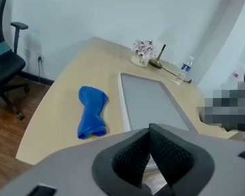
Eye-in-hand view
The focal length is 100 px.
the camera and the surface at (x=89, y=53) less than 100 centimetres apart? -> Yep
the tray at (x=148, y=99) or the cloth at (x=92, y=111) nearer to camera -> The cloth
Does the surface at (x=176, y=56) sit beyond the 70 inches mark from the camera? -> Nope
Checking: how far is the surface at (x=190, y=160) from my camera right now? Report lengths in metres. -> 0.053 metres
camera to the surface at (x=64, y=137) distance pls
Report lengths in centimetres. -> 22.6 centimetres
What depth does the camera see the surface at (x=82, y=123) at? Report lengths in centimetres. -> 23.3 centimetres
